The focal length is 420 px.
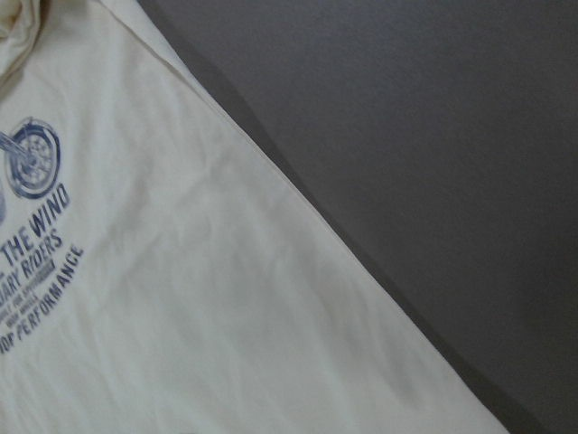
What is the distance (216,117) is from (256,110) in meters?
0.022

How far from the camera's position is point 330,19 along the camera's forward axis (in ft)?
0.654

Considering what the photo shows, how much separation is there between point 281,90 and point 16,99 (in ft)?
0.638

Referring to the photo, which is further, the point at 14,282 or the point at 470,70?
the point at 14,282

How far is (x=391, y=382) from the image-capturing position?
18.5 cm

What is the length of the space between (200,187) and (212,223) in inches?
0.82

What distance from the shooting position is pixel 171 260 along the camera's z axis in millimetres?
229

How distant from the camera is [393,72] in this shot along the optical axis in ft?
0.619

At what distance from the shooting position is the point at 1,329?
0.280 meters

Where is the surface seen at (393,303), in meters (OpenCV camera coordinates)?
(0.046, 0.039, 0.186)

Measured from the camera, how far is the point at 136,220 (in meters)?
0.239

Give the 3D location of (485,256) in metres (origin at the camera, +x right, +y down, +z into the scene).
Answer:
(0.081, 0.017, 0.174)

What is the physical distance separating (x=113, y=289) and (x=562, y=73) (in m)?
0.246

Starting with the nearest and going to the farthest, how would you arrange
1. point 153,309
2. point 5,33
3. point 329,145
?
point 329,145 → point 153,309 → point 5,33

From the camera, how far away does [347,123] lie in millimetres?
196

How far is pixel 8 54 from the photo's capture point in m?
0.273

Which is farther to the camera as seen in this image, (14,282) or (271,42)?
(14,282)

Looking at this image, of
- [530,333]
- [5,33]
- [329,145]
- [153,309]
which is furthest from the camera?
[5,33]

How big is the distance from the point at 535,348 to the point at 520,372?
12 mm

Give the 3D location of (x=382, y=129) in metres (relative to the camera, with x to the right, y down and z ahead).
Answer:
(0.042, -0.039, 0.190)

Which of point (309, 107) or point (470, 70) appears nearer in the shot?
point (470, 70)

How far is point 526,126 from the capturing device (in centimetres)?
16.9

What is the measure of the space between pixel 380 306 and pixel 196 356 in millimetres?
103
